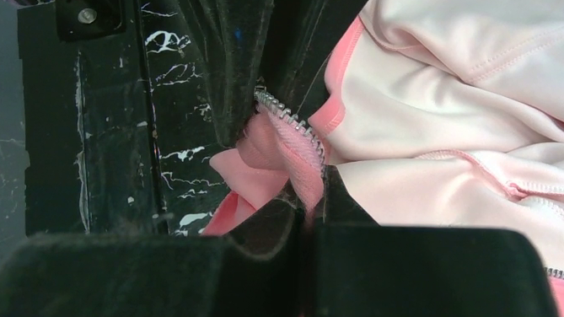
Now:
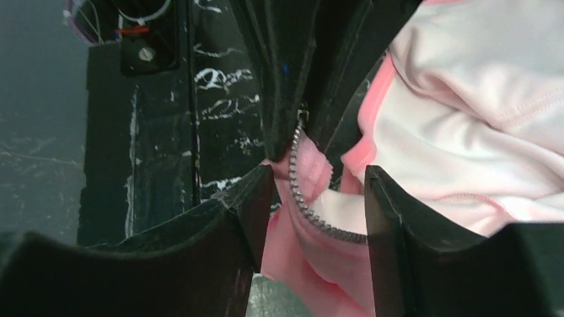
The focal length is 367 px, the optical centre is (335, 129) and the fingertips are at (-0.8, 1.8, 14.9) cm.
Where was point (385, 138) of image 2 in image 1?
[354, 98]
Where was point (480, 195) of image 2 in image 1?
[454, 150]
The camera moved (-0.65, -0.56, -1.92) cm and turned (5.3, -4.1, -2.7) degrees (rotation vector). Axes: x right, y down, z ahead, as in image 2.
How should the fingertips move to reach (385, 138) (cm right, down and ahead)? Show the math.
Same point in image 1: (354, 98)
Lens distortion: small
Without the rotation = (354, 98) rotated by (-5.3, 4.1, 2.7) degrees = (381, 133)
Shift in y = 133 - 138 = -5 px, too small to triangulate
Depth ~ 38.4 cm
Right of the camera = (x - centre x) * depth / focal length = (385 - 335) * 38.4 / 367 = 5.2 cm
Down from the camera = (y - centre y) * depth / focal length = (138 - 129) * 38.4 / 367 = 0.9 cm
From the fingertips = (right, down, depth) - fingertips = (5.2, 0.9, 38.4) - (-0.8, 1.8, 14.9) = (6.0, -0.9, 23.5) cm
Between the fingers? no
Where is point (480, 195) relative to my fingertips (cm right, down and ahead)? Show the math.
Same point in image 1: (454, 150)
Lens distortion: small
Without the rotation = (454, 150) rotated by (-5.3, 4.1, 2.7) degrees = (483, 192)
Shift in x = 483 - 480 = 3 px, too small to triangulate
Depth ~ 35.5 cm
Right of the camera = (x - centre x) * depth / focal length = (480 - 335) * 35.5 / 367 = 14.0 cm
Down from the camera = (y - centre y) * depth / focal length = (195 - 129) * 35.5 / 367 = 6.4 cm
From the fingertips = (right, down, depth) - fingertips = (14.0, 6.4, 35.5) - (-0.8, 1.8, 14.9) = (14.8, 4.6, 20.6) cm
Between the fingers? no
